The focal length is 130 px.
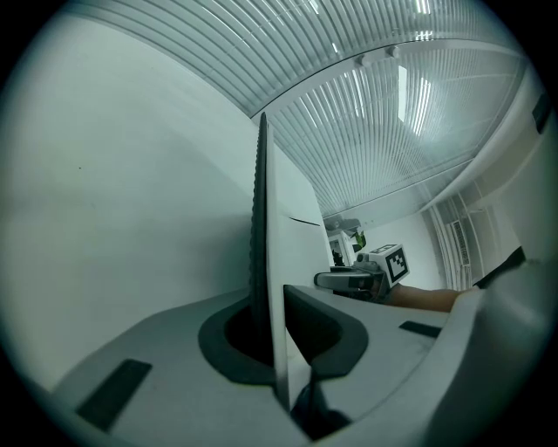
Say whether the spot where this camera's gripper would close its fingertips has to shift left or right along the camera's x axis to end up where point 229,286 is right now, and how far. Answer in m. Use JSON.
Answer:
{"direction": "left", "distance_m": 0.064}

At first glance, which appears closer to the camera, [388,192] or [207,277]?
[207,277]

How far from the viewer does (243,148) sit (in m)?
0.24

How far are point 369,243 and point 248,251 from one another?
3760 millimetres

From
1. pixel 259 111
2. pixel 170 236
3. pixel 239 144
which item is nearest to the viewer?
pixel 170 236

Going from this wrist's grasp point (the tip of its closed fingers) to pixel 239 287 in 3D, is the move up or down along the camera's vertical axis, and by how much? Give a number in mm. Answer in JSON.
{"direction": "down", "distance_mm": 25}

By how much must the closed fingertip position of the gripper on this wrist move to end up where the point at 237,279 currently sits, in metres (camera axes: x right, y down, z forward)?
(-0.058, 0.015, 0.038)

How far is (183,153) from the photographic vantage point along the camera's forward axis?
0.429ft

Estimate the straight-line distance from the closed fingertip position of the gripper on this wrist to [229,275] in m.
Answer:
0.07

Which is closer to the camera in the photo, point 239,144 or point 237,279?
point 237,279

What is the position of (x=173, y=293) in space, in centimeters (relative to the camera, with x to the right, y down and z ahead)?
(-9.1, 6.1, 8.8)

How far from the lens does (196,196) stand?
0.445 ft

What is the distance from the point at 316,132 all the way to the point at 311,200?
278 mm

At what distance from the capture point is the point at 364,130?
0.44 meters

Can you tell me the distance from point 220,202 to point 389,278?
0.30 meters

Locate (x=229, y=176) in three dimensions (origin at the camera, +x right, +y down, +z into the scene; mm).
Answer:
(-76, -71, 190)

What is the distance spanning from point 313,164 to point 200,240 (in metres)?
0.64

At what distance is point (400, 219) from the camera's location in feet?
8.98

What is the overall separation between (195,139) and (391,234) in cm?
407.2

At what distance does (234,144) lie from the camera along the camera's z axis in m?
0.22

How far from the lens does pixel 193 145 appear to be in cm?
14.5

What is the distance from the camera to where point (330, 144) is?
50.8 cm

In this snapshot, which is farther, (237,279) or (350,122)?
(350,122)

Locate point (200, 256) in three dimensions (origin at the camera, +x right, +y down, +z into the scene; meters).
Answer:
(-0.080, 0.034, 0.122)

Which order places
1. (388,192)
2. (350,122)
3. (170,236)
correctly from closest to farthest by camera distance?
(170,236) < (350,122) < (388,192)

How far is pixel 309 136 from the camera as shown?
1.515 feet

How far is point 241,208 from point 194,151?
0.341 feet
